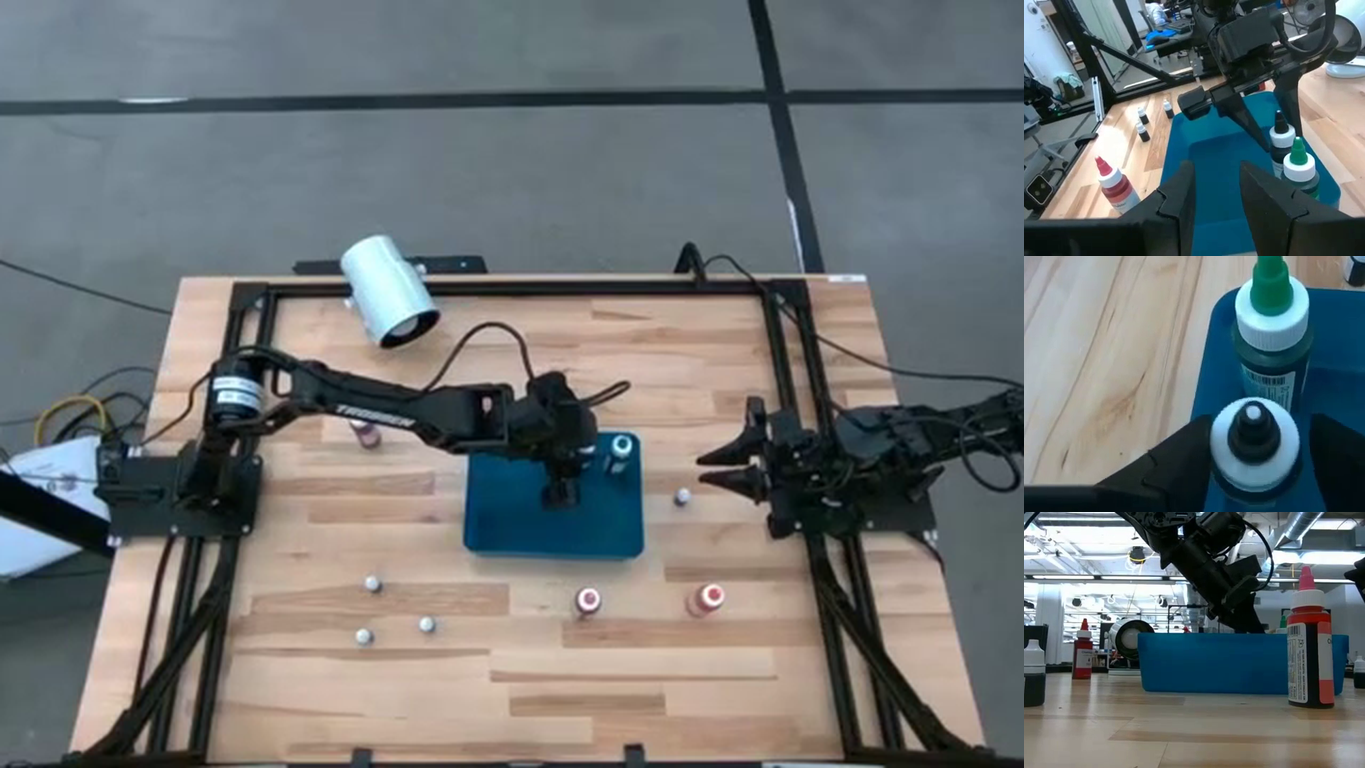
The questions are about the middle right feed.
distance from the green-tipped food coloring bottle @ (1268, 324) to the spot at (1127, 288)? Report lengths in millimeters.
184 millimeters.
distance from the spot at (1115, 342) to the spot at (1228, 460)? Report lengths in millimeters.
177 millimeters.
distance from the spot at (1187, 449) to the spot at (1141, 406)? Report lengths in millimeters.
142 millimeters.
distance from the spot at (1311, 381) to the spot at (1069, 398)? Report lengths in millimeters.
168 millimeters.
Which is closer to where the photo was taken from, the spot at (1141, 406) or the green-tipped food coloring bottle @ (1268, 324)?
The green-tipped food coloring bottle @ (1268, 324).
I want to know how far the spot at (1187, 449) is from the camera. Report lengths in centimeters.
7.9 centimeters.
